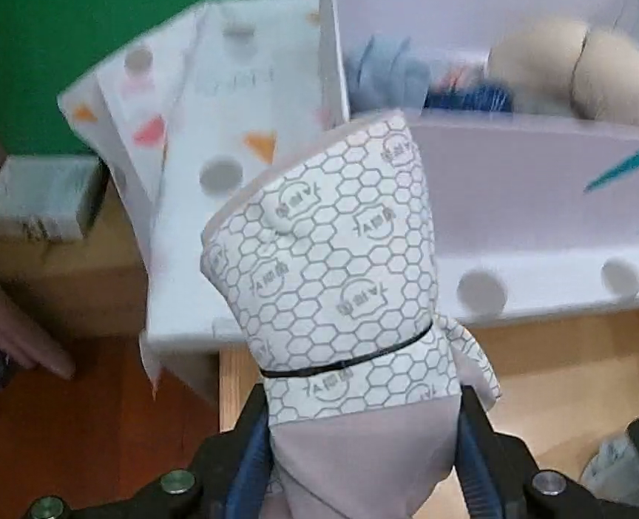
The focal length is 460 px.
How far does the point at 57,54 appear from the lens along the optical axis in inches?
18.54

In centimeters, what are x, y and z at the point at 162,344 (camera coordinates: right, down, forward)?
(-9.3, 4.9, 25.3)

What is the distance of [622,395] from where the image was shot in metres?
0.341

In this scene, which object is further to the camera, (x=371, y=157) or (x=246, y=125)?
(x=246, y=125)

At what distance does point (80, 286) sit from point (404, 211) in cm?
59.8

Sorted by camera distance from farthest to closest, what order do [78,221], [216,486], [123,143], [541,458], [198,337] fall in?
[78,221] → [123,143] → [541,458] → [198,337] → [216,486]

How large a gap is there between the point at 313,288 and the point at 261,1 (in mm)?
442

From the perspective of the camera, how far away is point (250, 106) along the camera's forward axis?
1.118 feet

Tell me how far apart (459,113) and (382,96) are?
4.6 cm

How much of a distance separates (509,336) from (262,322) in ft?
1.131

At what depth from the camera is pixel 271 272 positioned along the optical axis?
9.2cm

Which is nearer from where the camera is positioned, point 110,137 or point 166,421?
point 110,137

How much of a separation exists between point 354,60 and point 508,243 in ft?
0.462

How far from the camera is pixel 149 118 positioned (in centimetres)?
41.8

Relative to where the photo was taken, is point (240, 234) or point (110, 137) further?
point (110, 137)

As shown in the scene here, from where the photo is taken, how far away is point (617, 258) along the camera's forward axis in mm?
261

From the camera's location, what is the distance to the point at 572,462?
0.317 m

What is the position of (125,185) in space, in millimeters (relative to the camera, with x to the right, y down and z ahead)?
(-208, -78, 451)

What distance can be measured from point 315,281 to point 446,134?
12.4 centimetres

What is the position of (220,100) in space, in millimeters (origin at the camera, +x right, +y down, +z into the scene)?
(-81, -127, 344)

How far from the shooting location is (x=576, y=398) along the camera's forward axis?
0.347 meters

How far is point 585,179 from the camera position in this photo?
20.7cm

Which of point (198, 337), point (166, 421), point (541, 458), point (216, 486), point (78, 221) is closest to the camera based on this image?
point (216, 486)
